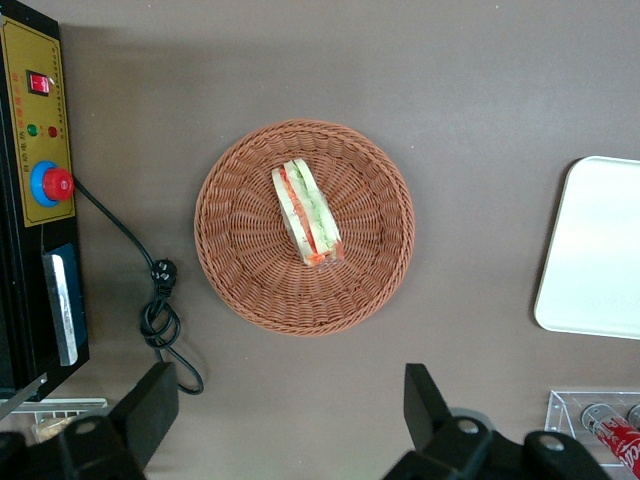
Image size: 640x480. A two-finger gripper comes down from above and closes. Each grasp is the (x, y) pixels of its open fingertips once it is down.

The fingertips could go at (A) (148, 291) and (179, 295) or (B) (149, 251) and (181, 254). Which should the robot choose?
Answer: A

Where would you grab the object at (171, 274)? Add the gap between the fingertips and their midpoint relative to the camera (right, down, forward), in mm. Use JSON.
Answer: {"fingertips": [[137, 305], [179, 300]], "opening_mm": 68, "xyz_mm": [-252, 88, 593]}

